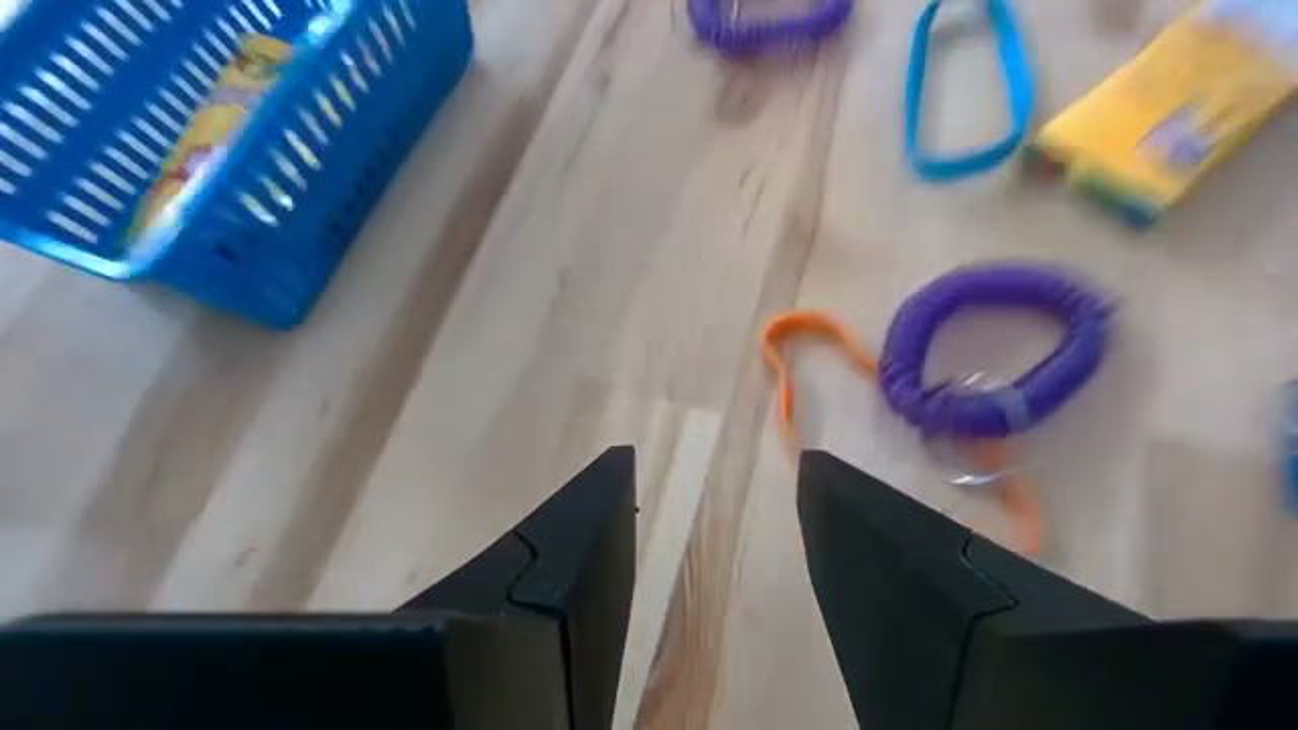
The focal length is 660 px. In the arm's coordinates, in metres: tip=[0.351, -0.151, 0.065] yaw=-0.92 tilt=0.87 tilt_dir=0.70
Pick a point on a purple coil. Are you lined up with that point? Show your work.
Purple coil: at (994, 351)
Spot straight below the gripper: (710, 559)
Error right in the image ≈ 0.072 m
Error up in the image ≈ 0.046 m
Image right, in the arm's axes = (cos(yaw), sin(yaw)) = (cos(-0.92), sin(-0.92)) = (0.606, -0.796)
Image up, in the arm's axes = (-sin(yaw), cos(yaw)) = (0.796, 0.606)
Move = error right × image right + error up × image up = 0.072 × (0.606, -0.796) + 0.046 × (0.796, 0.606) = (0.080, -0.029) m
Target = tip + move = (0.351, -0.151) + (0.080, -0.029) = (0.431, -0.180) m
Length of the move = √(0.080² + (-0.029)²) = 0.085 m
Lined up (within 0.02 m)? 0.085 ≥ 0.02, so no
